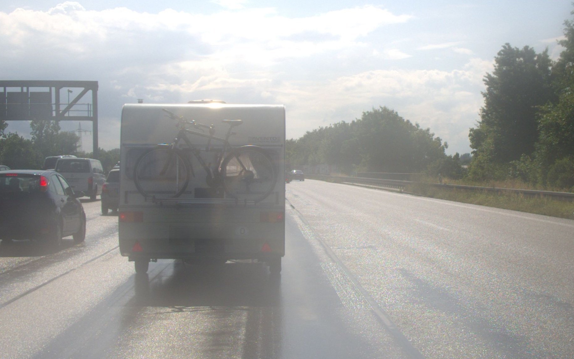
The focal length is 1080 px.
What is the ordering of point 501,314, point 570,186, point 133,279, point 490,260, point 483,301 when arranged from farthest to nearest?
point 570,186
point 490,260
point 133,279
point 483,301
point 501,314

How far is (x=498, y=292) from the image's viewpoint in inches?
536

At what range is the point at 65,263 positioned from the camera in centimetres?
1679

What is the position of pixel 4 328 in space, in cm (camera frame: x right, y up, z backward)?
(-270, -141, -1030)

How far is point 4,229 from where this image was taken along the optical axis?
18.9m

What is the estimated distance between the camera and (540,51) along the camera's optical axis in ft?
205

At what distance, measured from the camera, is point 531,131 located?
6207 cm

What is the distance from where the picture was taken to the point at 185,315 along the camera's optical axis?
11.2 m

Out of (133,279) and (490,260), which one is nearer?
(133,279)

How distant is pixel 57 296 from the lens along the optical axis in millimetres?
13039

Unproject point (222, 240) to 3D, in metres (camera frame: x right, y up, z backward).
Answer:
(-0.82, -0.77, -13.74)

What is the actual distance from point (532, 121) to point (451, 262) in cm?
4764

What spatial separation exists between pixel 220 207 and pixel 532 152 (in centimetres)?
4976

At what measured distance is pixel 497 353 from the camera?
906 centimetres

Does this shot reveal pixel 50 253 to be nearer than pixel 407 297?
No

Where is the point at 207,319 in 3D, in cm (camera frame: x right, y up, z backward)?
(-81, -142, -1110)

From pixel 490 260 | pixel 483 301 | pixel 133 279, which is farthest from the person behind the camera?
pixel 490 260

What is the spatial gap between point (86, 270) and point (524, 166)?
43.7 metres

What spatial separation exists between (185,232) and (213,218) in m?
0.43

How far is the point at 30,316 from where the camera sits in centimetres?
1099

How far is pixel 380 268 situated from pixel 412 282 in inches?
90.9

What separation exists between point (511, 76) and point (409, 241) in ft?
139

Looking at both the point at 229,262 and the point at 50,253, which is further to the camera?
the point at 50,253
